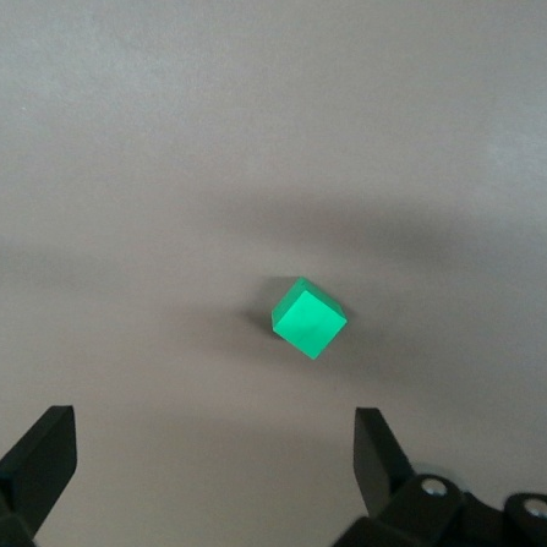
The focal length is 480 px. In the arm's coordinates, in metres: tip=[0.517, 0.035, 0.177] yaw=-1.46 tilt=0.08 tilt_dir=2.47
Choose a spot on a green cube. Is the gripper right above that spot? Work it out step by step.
Green cube: pixel (310, 316)
Going straight down, the gripper lands at: (244, 313)
Gap right in the picture ≈ 0.043 m
Gap up in the picture ≈ 0.007 m
Picture right, in the arm's axes = (cos(yaw), sin(yaw)) = (cos(-1.46), sin(-1.46)) = (0.111, -0.994)
Picture up, in the arm's axes = (-sin(yaw), cos(yaw)) = (0.994, 0.111)
Move = gap right × picture right + gap up × picture up = 0.043 × (0.111, -0.994) + 0.007 × (0.994, 0.111) = (0.012, -0.042) m
Goal = tip + move = (0.517, 0.035) + (0.012, -0.042) = (0.529, -0.007) m
Distance to move = √(0.012² + (-0.042)²) = 0.044 m
Lined up (within 0.02 m)? 0.044 ≥ 0.02, so no
